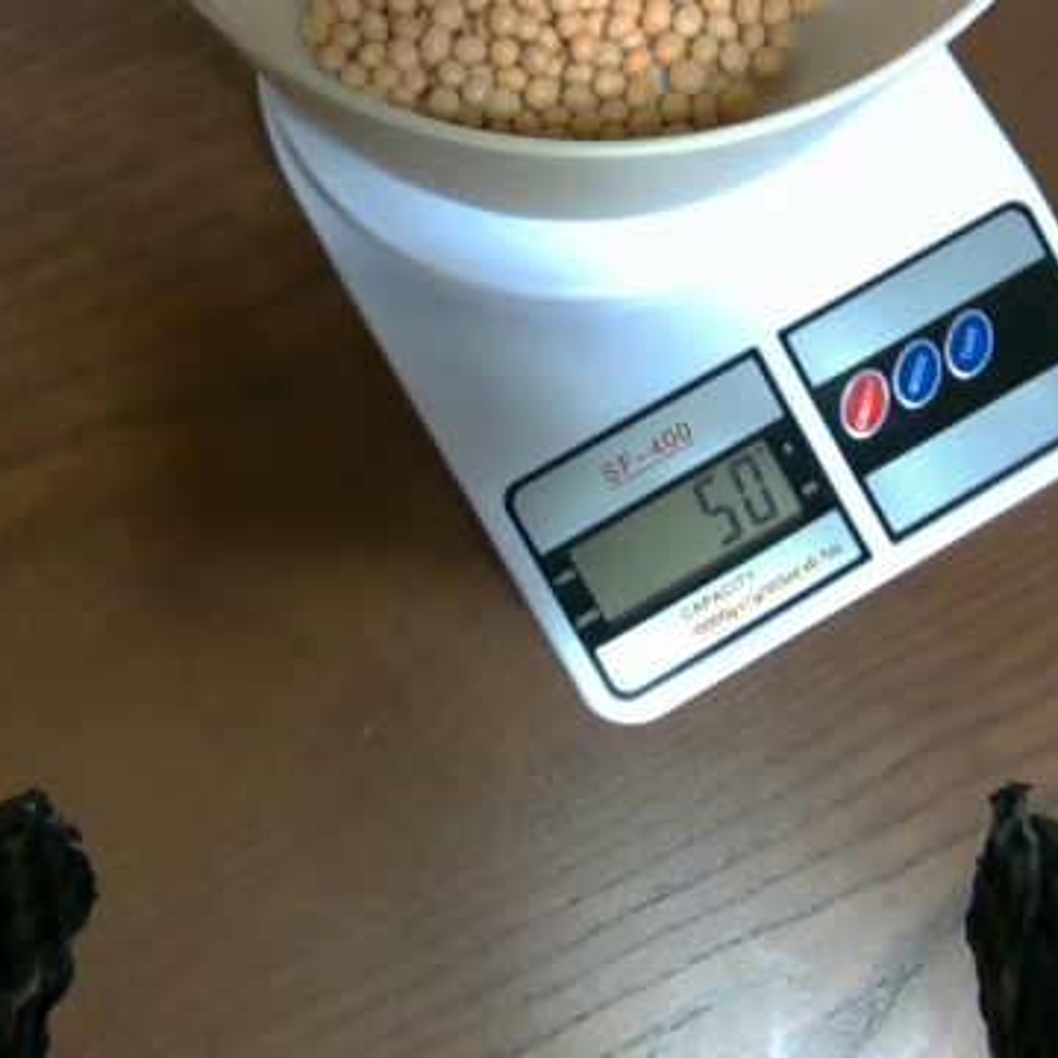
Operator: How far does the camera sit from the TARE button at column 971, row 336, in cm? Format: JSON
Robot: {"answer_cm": 21.9}
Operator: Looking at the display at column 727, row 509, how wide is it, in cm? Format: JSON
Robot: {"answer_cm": 1.8}
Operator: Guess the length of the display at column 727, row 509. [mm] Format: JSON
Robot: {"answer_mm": 51}
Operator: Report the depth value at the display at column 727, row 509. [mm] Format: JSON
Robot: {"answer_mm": 215}
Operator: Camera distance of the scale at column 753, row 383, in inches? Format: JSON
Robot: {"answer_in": 8.5}
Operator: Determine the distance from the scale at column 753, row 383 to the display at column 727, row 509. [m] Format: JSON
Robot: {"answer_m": 0.029}
